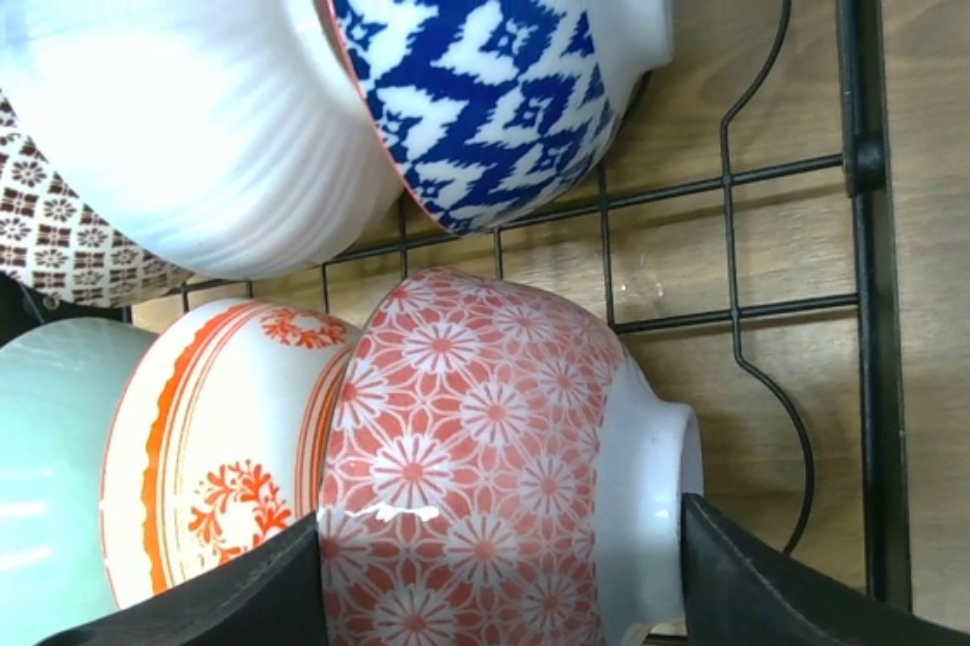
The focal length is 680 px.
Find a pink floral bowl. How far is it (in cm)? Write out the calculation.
Position in the image: (511, 471)
Endpoints: (321, 497), (678, 551)
Size in the image = √((678 - 321)² + (551 - 497)²) = 361 px
Actual size ≈ 6.6 cm
Depth = focal length · actual size / size in the image = 680 · 6.6 / 361 = 12.4 cm
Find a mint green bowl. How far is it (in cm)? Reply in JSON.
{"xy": [58, 381], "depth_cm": 18.1}
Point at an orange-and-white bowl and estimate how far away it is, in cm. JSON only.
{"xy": [219, 432], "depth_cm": 14.9}
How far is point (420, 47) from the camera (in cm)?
12.5
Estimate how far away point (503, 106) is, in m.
0.14
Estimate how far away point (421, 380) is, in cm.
12.1
